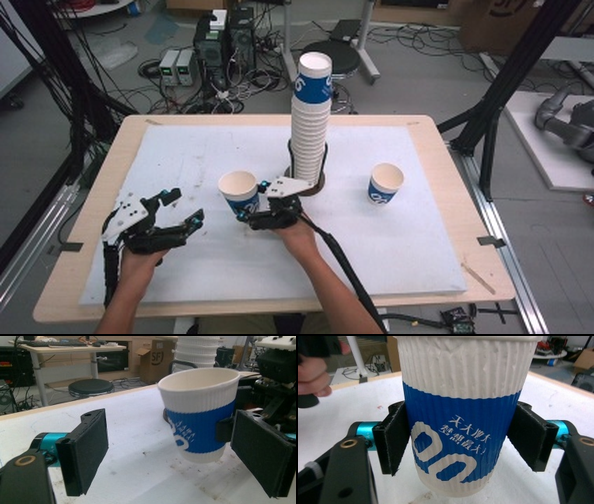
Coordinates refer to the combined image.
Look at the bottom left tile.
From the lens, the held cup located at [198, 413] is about 160 mm away.
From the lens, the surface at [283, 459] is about 63 mm away.
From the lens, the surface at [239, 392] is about 225 mm away.
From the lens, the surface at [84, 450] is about 75 mm away.
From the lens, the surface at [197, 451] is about 184 mm away.
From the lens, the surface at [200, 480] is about 231 mm away.
